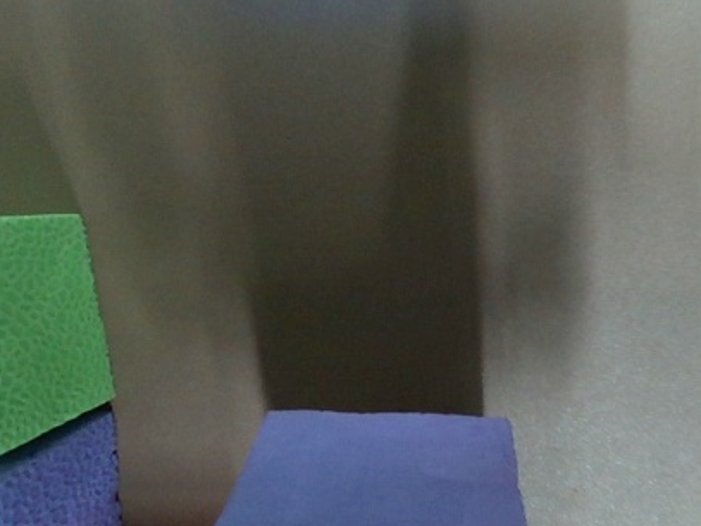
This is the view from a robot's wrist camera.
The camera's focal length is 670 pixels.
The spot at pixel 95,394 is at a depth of 21.6 cm.
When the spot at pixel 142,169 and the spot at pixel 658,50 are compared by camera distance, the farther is the spot at pixel 142,169.
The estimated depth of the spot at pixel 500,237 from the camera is 19.7 cm.
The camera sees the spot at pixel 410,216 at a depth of 20.3 cm.
